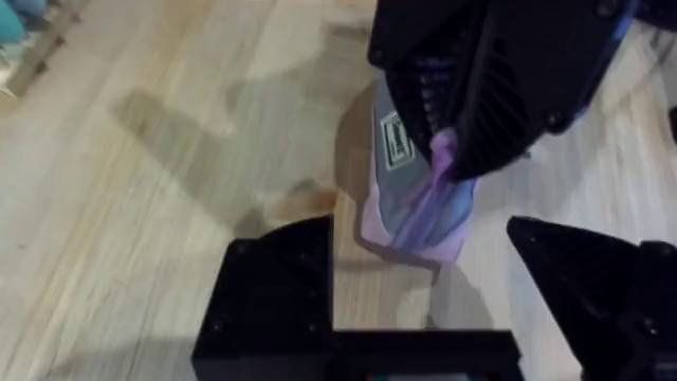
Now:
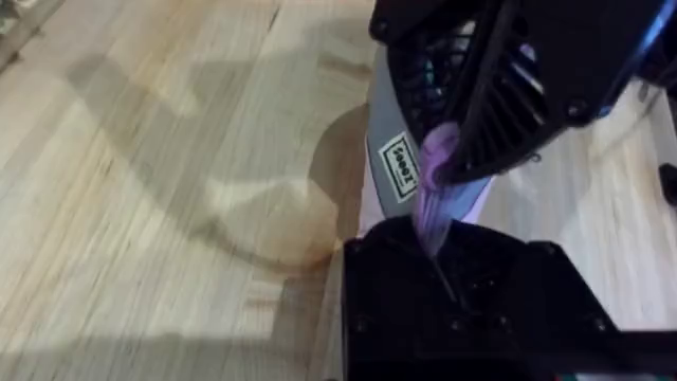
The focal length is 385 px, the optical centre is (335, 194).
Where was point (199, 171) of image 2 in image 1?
[217, 129]
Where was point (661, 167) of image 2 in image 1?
[671, 112]
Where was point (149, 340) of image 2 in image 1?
[182, 266]
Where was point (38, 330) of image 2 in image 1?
[94, 258]
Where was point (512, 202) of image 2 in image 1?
hidden
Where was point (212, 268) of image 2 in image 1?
[231, 209]
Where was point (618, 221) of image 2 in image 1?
[622, 164]
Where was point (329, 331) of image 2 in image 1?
[336, 261]
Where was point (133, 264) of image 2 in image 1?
[166, 206]
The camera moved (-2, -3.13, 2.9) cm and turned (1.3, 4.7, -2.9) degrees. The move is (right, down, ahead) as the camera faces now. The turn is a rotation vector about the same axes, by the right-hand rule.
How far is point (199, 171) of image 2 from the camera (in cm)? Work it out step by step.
Same point in image 1: (217, 129)
Lens distortion: small
Without the rotation = (217, 129) rotated by (-1.3, -4.7, 2.9) degrees = (185, 129)
Shift in y = 129 - 171 = -42 px
Pixels from centre = 129 - 194 = -65 px
Depth = (focal length * move down - pixels from centre * move ahead) / shift = (385 * (-3.13) - (-65) * 2.9) / (-42) = (-1205.05 - (-188.5)) / (-42) = -1016.55 / (-42) = 24.2 cm
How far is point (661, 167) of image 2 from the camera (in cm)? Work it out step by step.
Same point in image 1: (671, 112)
Lens distortion: small
Without the rotation = (671, 112) rotated by (-1.3, -4.7, 2.9) degrees = (621, 141)
Shift in x = 621 - 661 = -40 px
Pixels from centre = 621 - 335 = 286 px
Depth = (focal length * move right - pixels from centre * move ahead) / shift = (385 * (-2) - 286 * 2.9) / (-40) = (-770 - 829.4) / (-40) = -1599.4 / (-40) = 40.0 cm
